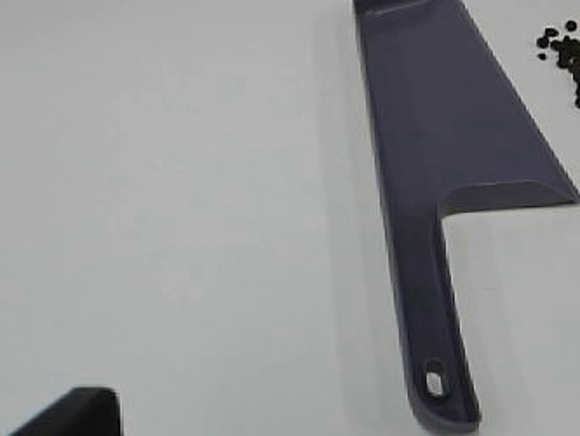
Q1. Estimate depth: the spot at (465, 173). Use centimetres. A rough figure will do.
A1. The spot at (465, 173) sits about 50 cm away.

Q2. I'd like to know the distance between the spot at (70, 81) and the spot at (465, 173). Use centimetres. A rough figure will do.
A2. It comes to 26 cm.

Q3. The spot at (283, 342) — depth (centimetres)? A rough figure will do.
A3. About 43 cm.

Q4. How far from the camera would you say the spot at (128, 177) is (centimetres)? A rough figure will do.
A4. 51 cm from the camera.

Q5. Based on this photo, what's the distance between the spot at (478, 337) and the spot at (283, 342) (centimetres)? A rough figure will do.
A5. Estimated: 10 cm.

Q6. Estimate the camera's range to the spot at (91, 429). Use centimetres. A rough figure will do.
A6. It's roughly 11 cm from the lens.

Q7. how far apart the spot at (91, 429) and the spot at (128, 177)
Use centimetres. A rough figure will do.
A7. Approximately 41 cm.

